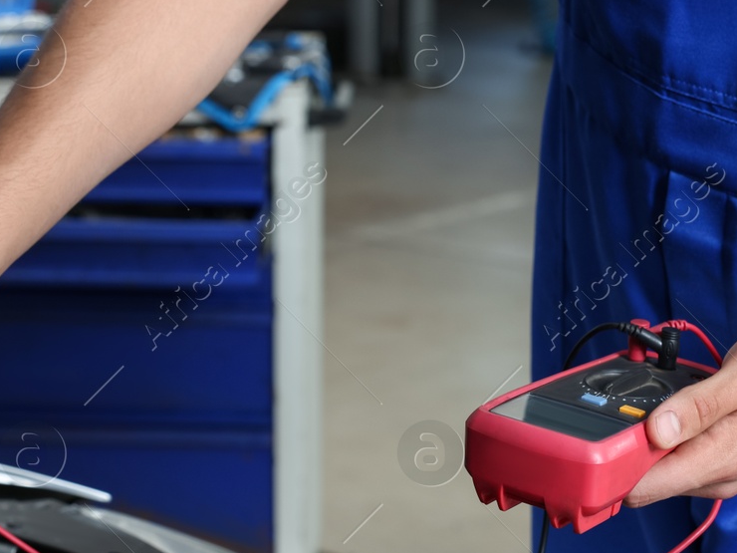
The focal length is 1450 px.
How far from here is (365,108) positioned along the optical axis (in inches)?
242

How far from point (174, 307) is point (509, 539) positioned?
0.93 m

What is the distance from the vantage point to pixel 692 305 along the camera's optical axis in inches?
38.1

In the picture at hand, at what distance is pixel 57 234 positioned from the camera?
6.42 feet

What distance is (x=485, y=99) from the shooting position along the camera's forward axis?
6.29 metres

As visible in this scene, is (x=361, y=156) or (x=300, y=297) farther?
(x=361, y=156)

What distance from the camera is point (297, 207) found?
204cm

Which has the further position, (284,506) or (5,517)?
(284,506)

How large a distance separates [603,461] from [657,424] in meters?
0.03

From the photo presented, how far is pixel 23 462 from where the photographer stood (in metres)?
2.09

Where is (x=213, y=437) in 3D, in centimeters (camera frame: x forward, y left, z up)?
(210, 23, -24)

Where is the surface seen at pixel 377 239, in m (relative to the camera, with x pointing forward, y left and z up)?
(4.42, -0.03, 0.11)

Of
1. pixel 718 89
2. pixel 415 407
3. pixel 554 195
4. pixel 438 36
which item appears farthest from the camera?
pixel 438 36

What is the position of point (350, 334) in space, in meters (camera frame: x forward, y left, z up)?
(3.60, 0.05, -0.14)

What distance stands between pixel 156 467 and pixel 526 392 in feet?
4.31

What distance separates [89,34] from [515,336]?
109 inches

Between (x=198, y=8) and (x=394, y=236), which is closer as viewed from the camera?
(x=198, y=8)

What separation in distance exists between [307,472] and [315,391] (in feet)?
0.42

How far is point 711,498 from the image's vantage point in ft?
3.00

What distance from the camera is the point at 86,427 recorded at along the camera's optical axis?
6.84ft

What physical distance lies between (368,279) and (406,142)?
169 cm

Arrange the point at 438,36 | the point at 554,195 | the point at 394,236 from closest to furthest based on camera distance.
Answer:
1. the point at 554,195
2. the point at 394,236
3. the point at 438,36

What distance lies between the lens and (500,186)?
16.6 ft
